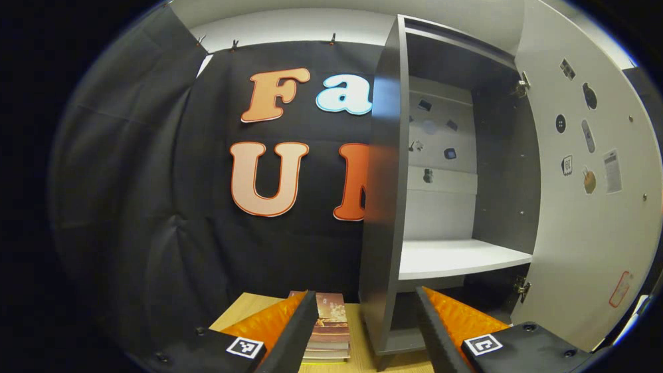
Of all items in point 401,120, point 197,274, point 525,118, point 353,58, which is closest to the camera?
point 401,120

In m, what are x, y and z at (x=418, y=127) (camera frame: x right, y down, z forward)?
(0.264, -0.212, 0.601)

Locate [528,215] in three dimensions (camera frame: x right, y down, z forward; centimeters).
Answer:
(45.5, 7.1, 33.2)

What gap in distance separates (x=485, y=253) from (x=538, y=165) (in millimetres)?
269

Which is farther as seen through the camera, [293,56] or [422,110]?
[293,56]

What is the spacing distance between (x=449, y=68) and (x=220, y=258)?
3.815 feet

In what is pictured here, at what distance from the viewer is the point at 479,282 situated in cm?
45.5

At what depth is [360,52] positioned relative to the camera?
31.96 inches

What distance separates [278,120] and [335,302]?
0.749 metres

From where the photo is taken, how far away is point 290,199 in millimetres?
747

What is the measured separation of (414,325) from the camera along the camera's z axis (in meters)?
0.368

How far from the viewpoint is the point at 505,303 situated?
1.048 feet

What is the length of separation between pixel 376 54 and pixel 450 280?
109.6 centimetres

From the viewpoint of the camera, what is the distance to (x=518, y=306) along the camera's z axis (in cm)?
26.7

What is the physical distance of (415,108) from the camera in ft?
1.995

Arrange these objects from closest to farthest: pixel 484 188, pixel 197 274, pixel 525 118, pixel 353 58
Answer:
pixel 525 118 → pixel 484 188 → pixel 197 274 → pixel 353 58

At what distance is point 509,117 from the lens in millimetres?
407

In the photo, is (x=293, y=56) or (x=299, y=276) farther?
(x=293, y=56)

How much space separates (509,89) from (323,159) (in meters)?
0.676

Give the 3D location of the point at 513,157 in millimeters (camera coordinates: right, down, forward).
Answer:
(473, -95, 402)

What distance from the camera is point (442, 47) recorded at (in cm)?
37.4

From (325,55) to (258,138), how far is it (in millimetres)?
538

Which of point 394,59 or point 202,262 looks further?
point 202,262
